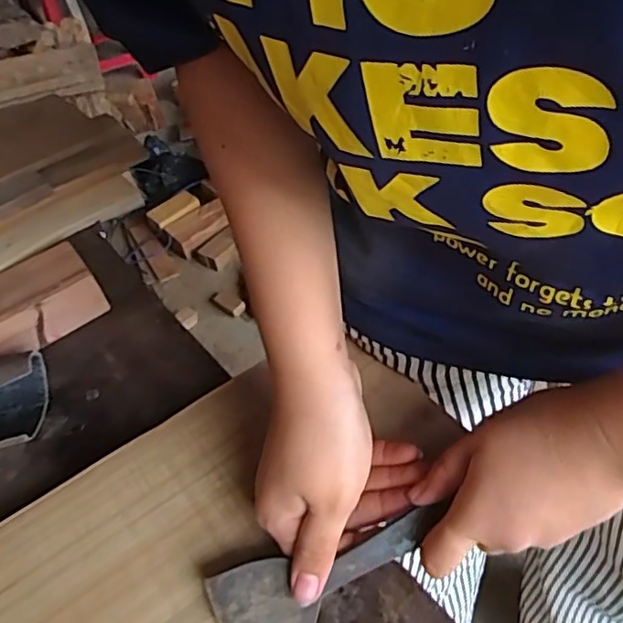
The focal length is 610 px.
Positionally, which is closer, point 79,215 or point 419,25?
point 419,25

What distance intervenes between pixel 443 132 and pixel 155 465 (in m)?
0.318

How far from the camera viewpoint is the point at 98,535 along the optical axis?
1.307 feet

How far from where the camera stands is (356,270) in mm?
377

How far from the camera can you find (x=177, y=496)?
1.341 ft

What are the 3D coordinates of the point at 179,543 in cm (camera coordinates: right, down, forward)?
(-7.5, 13.3, 38.7)

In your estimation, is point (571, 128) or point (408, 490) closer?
point (571, 128)

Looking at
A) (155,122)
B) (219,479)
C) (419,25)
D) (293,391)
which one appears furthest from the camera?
(155,122)

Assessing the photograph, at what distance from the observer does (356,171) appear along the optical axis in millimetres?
219

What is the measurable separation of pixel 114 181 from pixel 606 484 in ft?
1.686

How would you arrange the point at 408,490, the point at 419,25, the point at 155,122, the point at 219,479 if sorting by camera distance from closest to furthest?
the point at 419,25 < the point at 408,490 < the point at 219,479 < the point at 155,122

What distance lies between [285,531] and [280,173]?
193 mm

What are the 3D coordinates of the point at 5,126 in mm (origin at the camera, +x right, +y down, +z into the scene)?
(-305, -188, 620)

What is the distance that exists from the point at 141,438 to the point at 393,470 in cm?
17.8

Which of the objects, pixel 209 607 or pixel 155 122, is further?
pixel 155 122

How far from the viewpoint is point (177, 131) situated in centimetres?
223.4

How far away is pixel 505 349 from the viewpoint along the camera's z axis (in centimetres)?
36.4

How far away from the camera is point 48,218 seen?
576mm

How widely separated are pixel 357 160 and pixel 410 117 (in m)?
0.033

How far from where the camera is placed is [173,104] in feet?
7.696

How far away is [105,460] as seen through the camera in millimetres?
434

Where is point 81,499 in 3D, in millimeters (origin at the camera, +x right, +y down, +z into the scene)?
(-142, 114, 417)

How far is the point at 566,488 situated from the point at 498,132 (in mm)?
199
